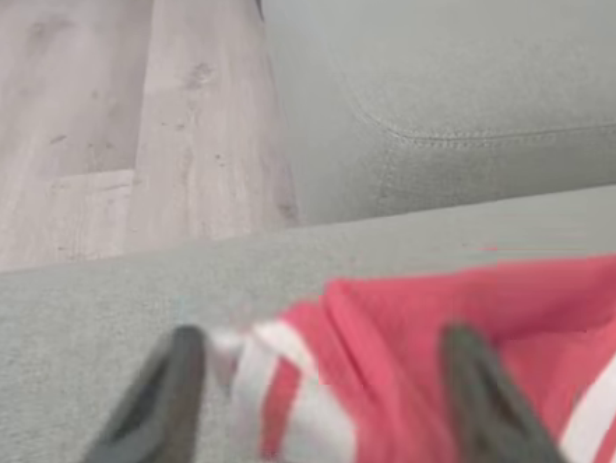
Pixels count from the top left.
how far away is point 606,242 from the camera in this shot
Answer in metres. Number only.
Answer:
0.321
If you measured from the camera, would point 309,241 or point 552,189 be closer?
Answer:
point 309,241
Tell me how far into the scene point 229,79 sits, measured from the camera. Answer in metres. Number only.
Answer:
1.486
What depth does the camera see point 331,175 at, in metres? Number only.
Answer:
0.590
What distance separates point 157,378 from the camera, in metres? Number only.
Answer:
0.092
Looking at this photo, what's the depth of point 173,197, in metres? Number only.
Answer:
1.113
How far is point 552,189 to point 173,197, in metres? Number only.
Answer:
0.718
